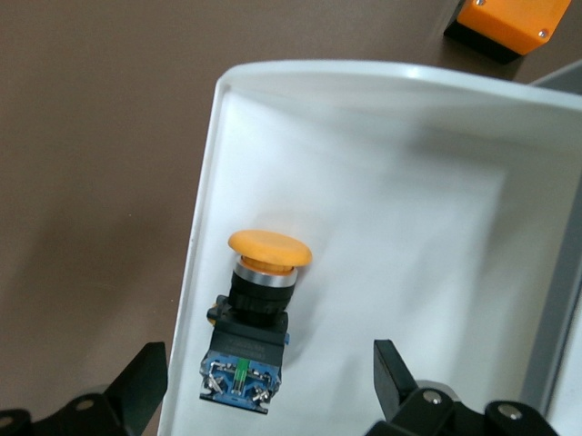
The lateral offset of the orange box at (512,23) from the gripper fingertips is 0.21 m to the right.
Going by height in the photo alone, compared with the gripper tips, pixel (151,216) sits higher.
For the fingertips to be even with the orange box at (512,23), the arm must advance 0.17 m.
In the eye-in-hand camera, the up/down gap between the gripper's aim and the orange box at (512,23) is 0.21 m up.
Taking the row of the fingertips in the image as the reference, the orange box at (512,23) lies above it.
